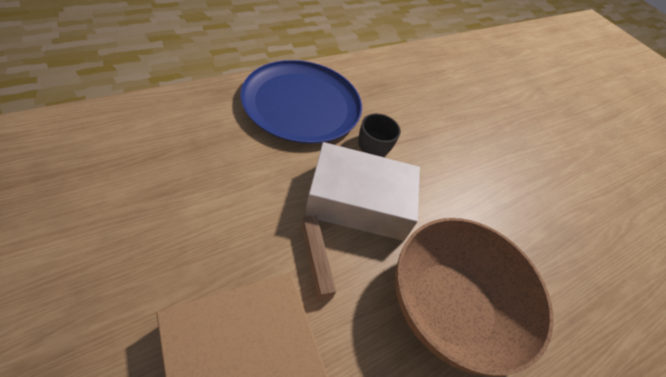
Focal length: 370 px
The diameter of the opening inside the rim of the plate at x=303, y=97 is 15.3 centimetres.
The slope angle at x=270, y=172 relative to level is 0°.
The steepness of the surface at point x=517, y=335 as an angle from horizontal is 48°.
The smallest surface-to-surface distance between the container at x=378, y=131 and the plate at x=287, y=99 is 0.8 centimetres.
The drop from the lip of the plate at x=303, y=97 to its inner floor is 1.0 centimetres.
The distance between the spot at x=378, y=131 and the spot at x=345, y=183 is 13.3 centimetres.
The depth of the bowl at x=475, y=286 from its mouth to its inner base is 4.1 centimetres.
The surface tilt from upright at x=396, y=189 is 90°.
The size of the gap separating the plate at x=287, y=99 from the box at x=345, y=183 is 2.5 centimetres.
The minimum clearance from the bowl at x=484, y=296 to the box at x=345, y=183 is 0.7 centimetres.
